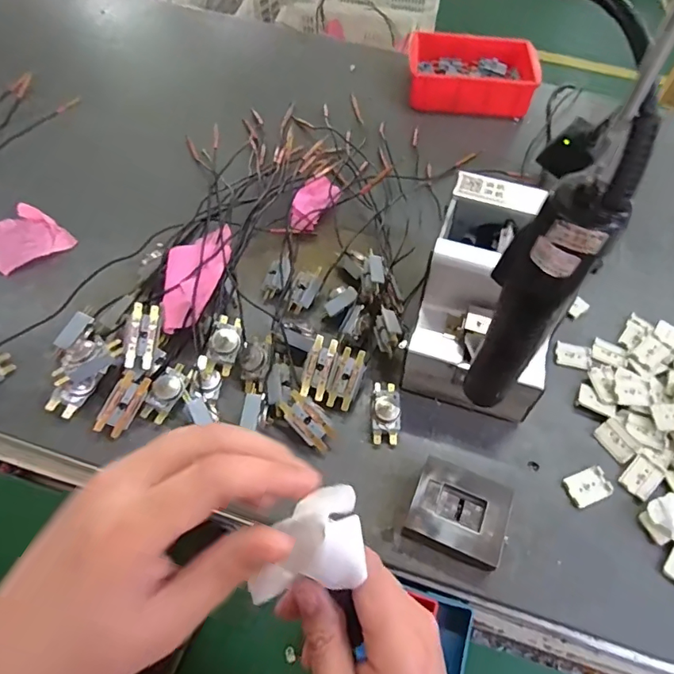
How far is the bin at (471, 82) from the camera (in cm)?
79.5
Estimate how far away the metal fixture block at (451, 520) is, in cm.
41.7
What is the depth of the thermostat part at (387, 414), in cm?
47.0
